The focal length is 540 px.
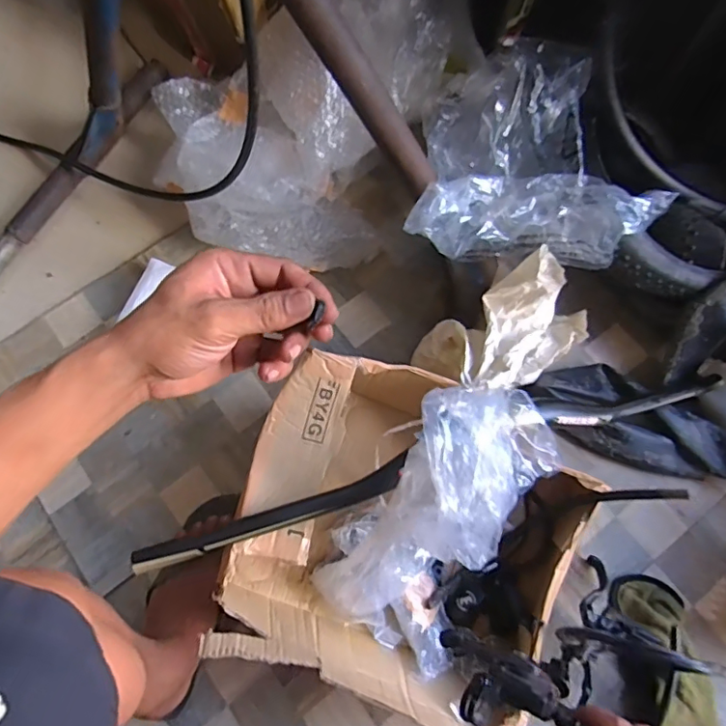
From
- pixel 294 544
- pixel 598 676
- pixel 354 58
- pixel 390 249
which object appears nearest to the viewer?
pixel 354 58

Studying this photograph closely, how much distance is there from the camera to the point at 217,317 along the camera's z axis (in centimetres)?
31.8

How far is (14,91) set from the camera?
37.14 inches

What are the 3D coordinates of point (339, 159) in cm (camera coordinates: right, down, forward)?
(-3.5, -29.8, 79.1)

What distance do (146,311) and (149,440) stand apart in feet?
1.573

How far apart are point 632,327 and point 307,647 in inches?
23.78

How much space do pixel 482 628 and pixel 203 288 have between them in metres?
0.553

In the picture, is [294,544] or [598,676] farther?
[598,676]

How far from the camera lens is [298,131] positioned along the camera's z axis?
77.4cm

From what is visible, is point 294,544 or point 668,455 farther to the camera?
point 668,455

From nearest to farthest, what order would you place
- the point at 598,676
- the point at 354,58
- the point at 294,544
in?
the point at 354,58
the point at 294,544
the point at 598,676

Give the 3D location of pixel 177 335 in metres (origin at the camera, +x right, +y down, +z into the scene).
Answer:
(-0.108, -0.016, 0.314)

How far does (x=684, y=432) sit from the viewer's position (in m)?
0.705

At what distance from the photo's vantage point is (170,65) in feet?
3.101

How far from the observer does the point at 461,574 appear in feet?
2.157

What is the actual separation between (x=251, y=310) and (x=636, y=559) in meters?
0.639

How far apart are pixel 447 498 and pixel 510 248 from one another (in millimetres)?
352

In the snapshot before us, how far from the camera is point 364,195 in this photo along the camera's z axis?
33.04 inches

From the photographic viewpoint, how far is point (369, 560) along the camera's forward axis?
0.559 m

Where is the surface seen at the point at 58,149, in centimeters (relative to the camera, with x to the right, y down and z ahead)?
(-49.0, -34.4, 86.8)

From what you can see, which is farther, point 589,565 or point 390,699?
point 589,565

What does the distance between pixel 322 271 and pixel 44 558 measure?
1.770 ft

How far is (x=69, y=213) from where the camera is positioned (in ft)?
2.828
